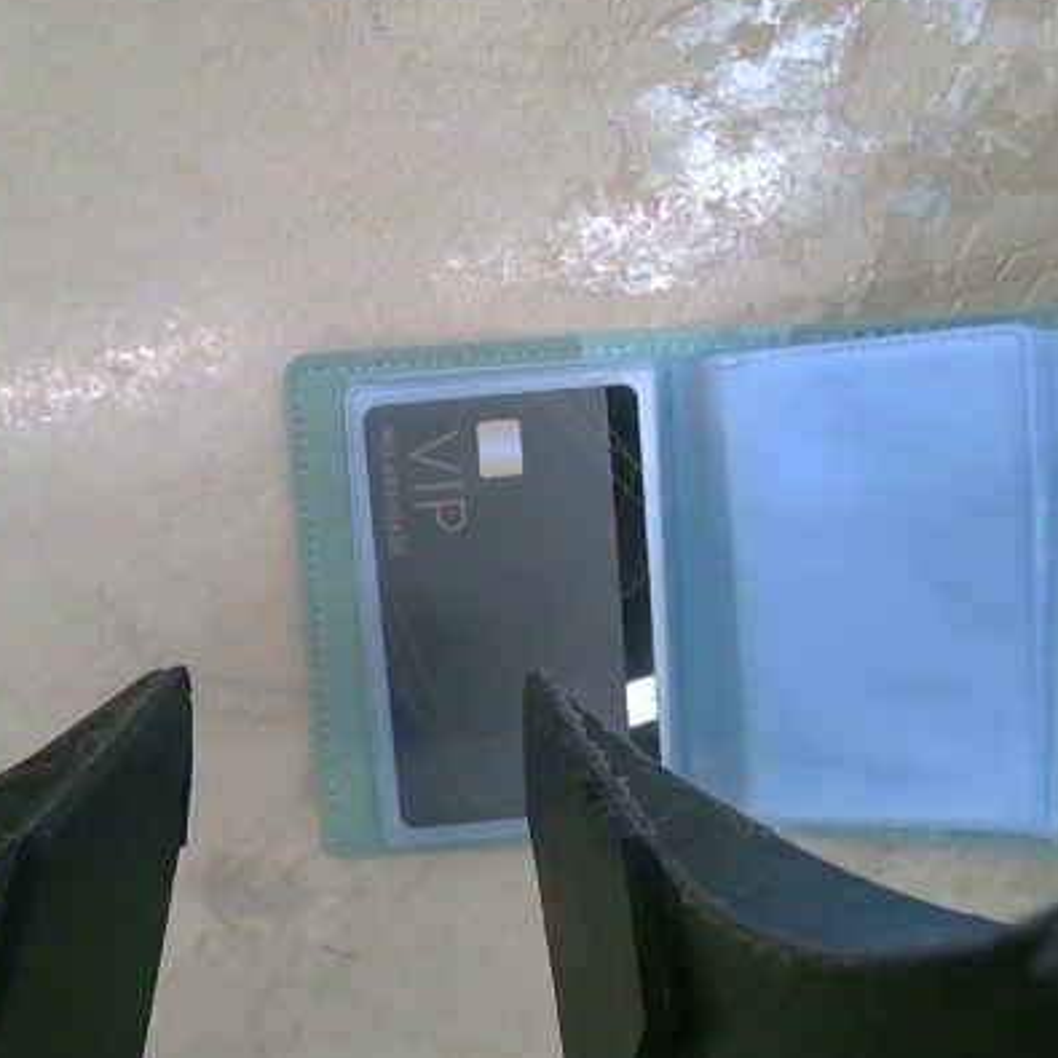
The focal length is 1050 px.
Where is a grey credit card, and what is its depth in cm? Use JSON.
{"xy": [504, 502], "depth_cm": 20.9}
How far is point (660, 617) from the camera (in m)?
0.209
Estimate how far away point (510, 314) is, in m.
0.212
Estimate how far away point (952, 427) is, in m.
0.198
